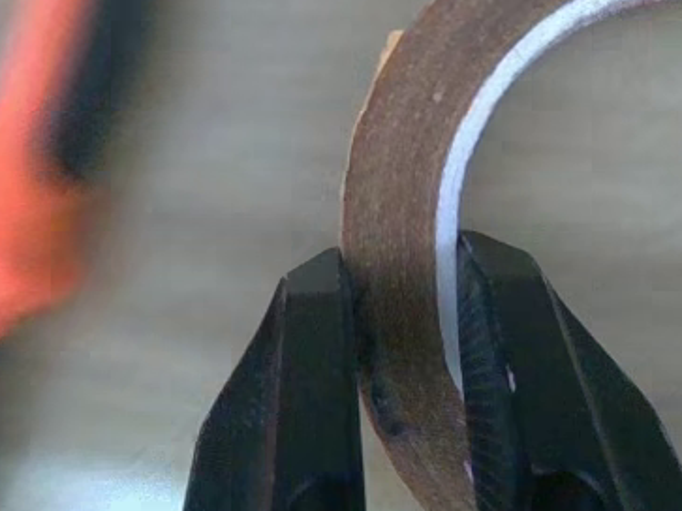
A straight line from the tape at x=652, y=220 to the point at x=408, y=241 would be 4 centimetres long.
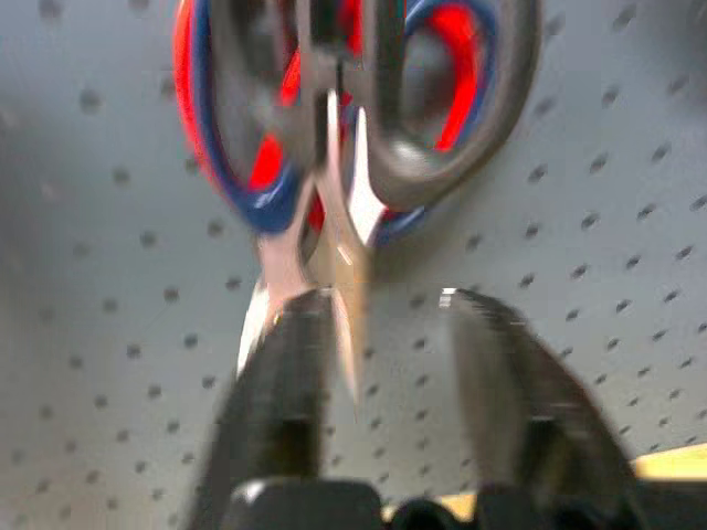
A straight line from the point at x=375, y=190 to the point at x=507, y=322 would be 5 centimetres long.
